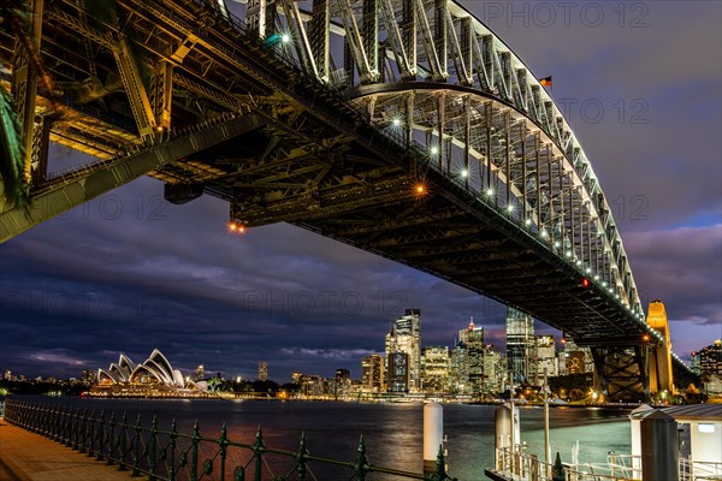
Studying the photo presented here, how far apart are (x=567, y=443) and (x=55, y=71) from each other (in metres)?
51.3

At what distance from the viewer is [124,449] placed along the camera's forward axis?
16.0 metres

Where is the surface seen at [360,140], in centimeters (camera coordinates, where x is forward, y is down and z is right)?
(2964, -422, -3)

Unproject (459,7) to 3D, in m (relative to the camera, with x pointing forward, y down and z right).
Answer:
(49.78, -16.41, 6.91)

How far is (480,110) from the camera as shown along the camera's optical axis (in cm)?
6169

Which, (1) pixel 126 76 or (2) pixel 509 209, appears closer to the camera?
(1) pixel 126 76

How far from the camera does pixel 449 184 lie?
38.2 metres

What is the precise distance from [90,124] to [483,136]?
4115 centimetres

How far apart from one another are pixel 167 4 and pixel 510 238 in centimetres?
3332

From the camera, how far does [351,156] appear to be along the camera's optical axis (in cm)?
3181

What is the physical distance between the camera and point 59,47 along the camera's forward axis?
21109mm

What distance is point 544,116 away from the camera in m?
72.9

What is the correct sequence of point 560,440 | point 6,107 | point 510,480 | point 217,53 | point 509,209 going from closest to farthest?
point 6,107 → point 217,53 → point 510,480 → point 509,209 → point 560,440

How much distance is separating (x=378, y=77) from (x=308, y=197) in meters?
7.16

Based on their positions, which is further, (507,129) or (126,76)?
(507,129)

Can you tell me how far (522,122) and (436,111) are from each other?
653 inches

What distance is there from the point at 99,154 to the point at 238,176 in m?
7.15

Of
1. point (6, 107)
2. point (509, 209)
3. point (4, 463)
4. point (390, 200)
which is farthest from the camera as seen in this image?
point (509, 209)

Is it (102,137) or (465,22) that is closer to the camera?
(102,137)

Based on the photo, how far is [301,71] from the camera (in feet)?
81.3

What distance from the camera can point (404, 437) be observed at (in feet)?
255

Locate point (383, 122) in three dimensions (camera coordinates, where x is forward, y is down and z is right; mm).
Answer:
(39906, -6696, 1258)

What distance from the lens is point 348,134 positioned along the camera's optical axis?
28719mm
